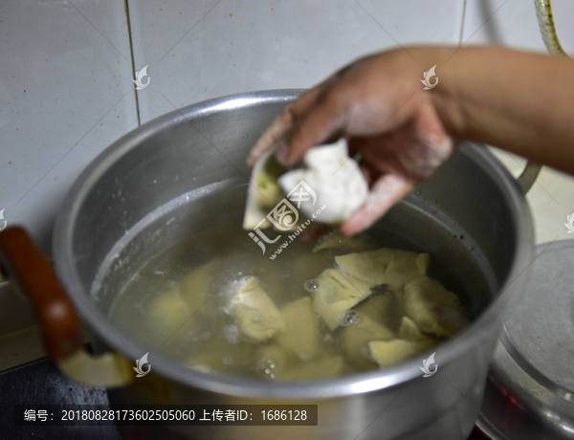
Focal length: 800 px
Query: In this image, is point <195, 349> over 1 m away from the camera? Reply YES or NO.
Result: NO
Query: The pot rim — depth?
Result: about 0.441 m
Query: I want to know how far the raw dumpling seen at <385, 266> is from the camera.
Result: about 0.655 m
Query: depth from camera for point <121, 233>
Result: about 0.631 m
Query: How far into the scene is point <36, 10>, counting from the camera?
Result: about 0.599 m
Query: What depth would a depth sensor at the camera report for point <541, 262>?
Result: about 0.673 m
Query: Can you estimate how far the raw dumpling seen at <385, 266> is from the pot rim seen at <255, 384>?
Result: about 0.241 m
